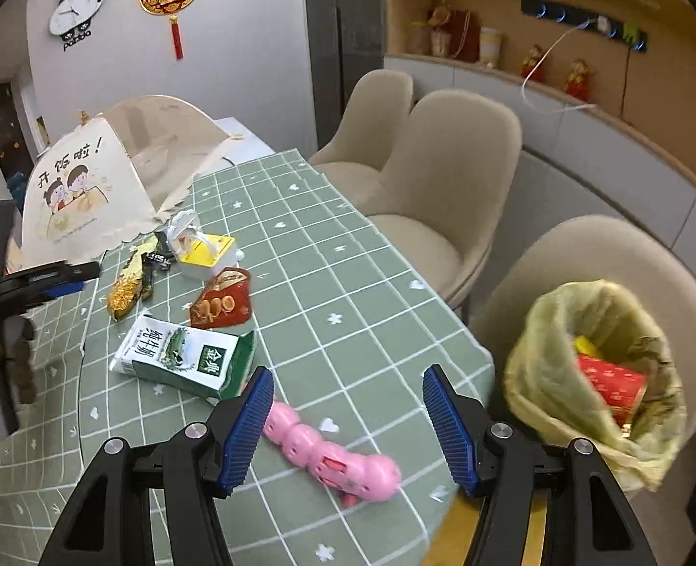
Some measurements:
Prompt: Is the spot at (x=453, y=210) nearer the camera than the spot at (x=413, y=338), or is it the reverse?
Response: spot at (x=413, y=338)

Prompt: Depth to the spot at (x=299, y=199), please. Answer in millimetres. Digits only.
Response: 463

Prompt: I need to know which is nearer the camera, the spot at (x=225, y=301) or the spot at (x=329, y=52).
Response: spot at (x=225, y=301)

Prompt: What distance is the spot at (x=592, y=355) from the camera at? Answer in millimetres. Digits only.
Response: 270

Prompt: Tell me the distance from the viewpoint to the spot at (x=428, y=328). Answer in millimetres. Digits only.
Response: 287

